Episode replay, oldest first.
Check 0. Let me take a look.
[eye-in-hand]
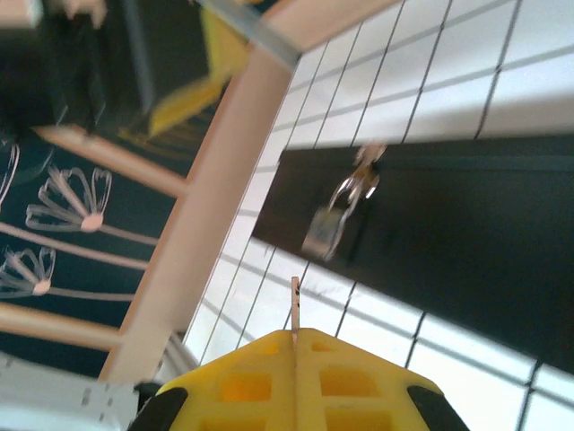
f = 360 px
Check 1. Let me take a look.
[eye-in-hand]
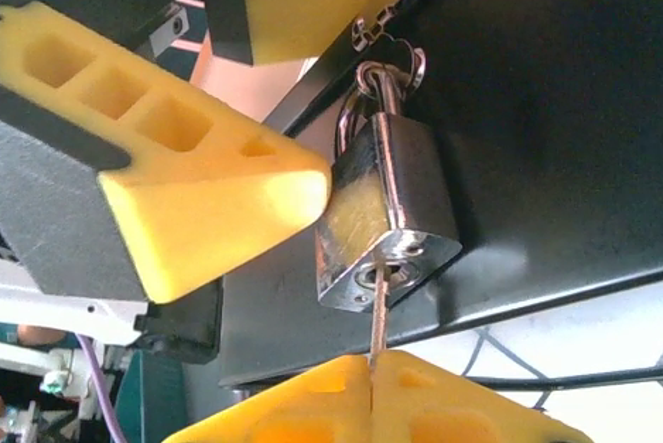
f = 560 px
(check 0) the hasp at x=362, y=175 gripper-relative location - 4 centimeters to the right, 0 centimeters up, 13 centimeters forward
